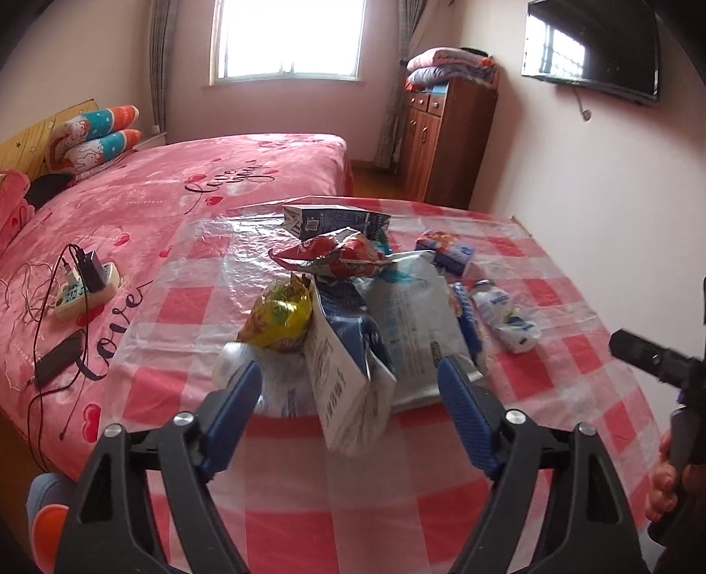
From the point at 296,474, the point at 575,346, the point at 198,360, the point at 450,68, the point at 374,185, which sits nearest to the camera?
the point at 296,474

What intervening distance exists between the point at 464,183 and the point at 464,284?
141.3 centimetres

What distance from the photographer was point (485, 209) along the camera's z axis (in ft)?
4.481

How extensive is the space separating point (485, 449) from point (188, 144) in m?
1.896

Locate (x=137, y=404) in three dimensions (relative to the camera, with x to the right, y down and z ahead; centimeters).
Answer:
(-17.9, 9.8, 16.0)

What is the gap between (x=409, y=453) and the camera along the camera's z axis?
0.166m

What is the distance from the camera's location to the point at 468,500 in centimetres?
13.6

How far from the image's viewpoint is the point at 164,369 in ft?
0.628

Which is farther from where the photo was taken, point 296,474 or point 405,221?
point 405,221

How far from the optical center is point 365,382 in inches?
4.50

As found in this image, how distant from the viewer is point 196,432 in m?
0.064

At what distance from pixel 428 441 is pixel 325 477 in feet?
0.257

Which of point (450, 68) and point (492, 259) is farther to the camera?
point (450, 68)

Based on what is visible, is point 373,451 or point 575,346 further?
point 575,346

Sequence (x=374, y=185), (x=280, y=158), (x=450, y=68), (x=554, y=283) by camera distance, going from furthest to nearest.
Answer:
(x=374, y=185) > (x=450, y=68) > (x=280, y=158) > (x=554, y=283)

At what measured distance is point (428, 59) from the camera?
1.072 m

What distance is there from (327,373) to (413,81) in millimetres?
2016

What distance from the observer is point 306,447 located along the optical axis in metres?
0.165

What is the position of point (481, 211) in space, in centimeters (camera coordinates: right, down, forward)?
(73.2, -43.2, 140.2)

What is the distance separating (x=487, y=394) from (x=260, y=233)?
0.348 metres

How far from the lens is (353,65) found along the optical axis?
184.8 centimetres

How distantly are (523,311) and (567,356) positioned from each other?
0.082 meters

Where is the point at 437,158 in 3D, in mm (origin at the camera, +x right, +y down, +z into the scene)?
(477, -724, 1374)
